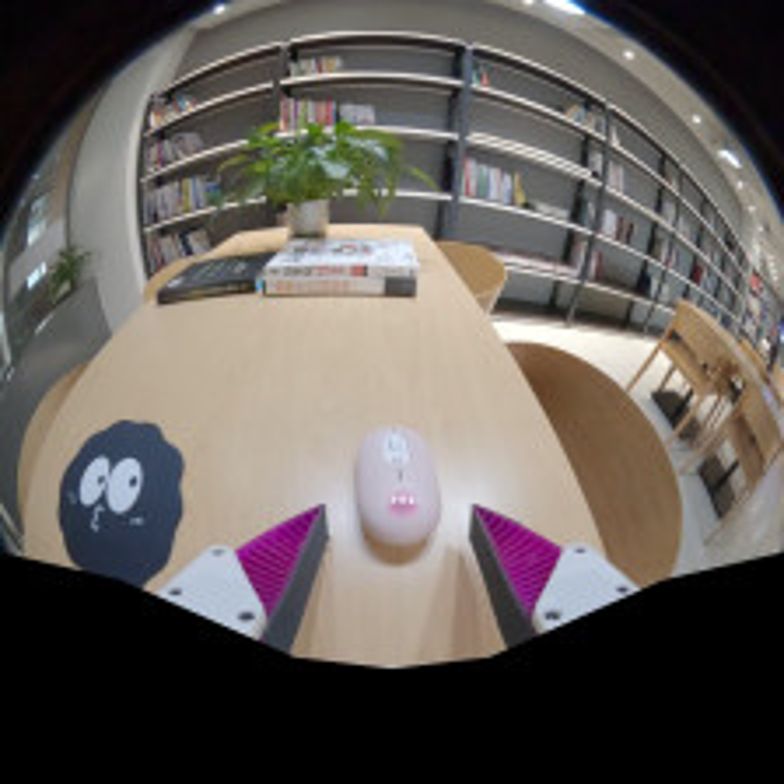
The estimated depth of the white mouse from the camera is 7.5 inches.
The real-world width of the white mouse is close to 2.1 inches.
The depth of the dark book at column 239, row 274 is 19.6 inches.
